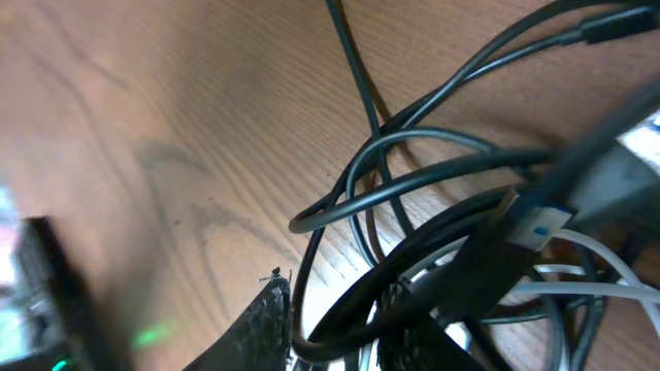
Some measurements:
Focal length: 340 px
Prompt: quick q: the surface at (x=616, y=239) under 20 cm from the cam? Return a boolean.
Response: True

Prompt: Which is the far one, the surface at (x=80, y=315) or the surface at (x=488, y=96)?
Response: The surface at (x=80, y=315)

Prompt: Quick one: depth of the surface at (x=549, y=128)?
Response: Around 13.2 cm

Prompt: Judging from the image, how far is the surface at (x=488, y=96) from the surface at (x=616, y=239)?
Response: Around 7.2 cm

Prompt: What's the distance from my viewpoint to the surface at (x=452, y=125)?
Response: Around 15.2 cm

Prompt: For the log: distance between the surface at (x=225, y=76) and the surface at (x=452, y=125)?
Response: Around 16.3 cm

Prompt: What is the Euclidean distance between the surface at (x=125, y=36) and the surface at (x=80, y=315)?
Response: Around 27.0 cm

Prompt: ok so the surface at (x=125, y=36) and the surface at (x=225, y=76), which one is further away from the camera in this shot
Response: The surface at (x=125, y=36)

